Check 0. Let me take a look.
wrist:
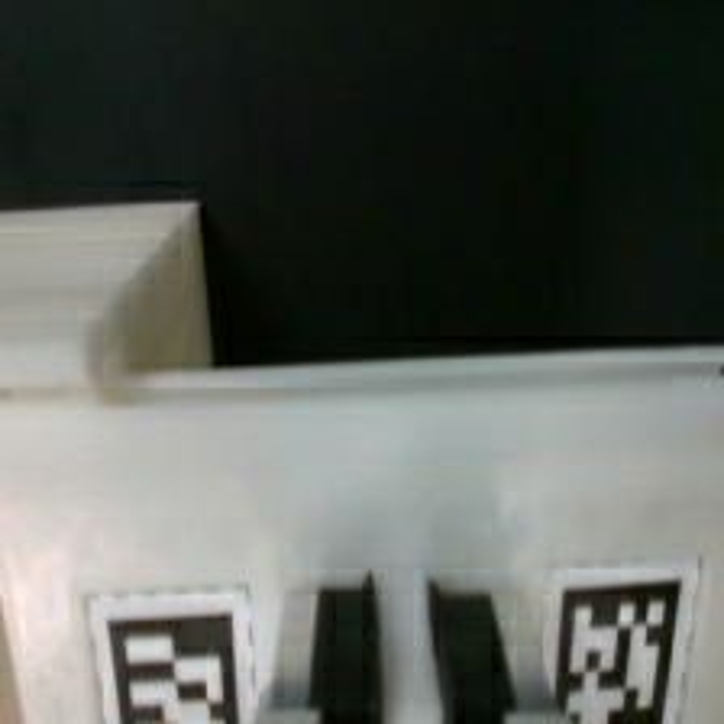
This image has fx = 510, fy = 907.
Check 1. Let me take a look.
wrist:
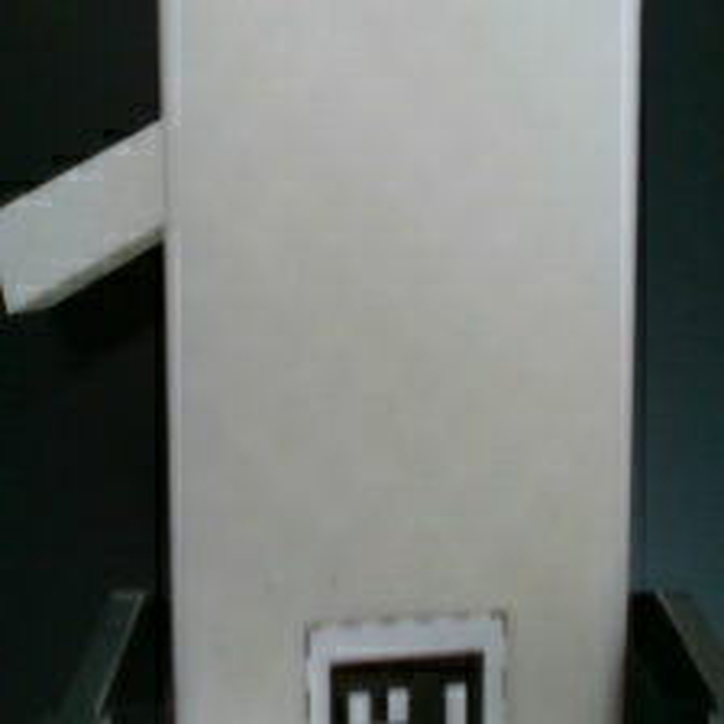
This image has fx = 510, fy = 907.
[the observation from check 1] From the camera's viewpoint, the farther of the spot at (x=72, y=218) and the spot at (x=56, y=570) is the spot at (x=56, y=570).
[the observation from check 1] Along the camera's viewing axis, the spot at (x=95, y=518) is 21.7 centimeters out.
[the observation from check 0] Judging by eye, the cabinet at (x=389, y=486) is 10.9 centimeters from the camera.
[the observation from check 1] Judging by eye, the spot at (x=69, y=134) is 20.9 centimeters from the camera.
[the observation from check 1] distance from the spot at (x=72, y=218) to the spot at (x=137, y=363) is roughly 4.6 centimeters
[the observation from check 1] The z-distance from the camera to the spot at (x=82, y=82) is 20.8 centimeters.
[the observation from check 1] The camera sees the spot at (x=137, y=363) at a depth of 21.6 centimeters.
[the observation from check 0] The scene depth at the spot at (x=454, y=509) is 11.1 centimeters.
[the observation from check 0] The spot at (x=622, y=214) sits 12.5 centimeters from the camera.
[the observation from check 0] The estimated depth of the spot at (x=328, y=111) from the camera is 12.1 centimeters.
